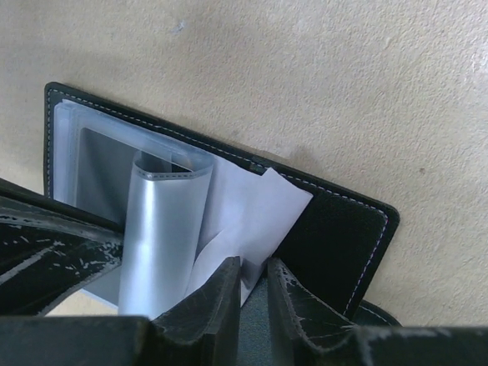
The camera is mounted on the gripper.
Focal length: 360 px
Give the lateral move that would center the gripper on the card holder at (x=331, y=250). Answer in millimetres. Right 29 mm.
